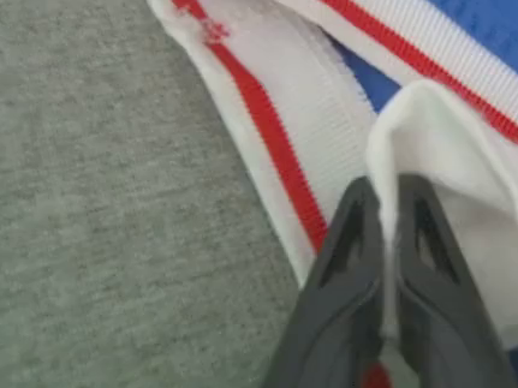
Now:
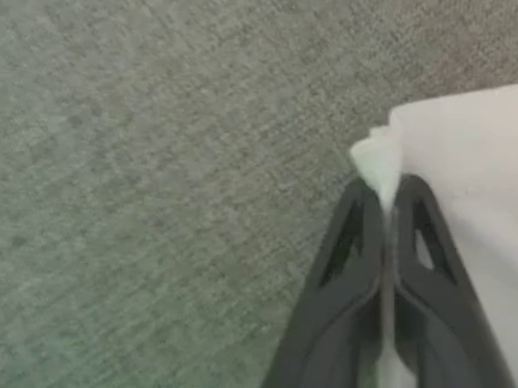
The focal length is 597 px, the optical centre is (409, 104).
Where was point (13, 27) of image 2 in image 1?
out of view
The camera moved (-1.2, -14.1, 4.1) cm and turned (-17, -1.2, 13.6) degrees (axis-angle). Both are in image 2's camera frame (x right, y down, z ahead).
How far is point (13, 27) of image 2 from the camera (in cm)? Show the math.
Same point in image 1: out of view, so can't triangulate
Depth ≈ 11.3 cm
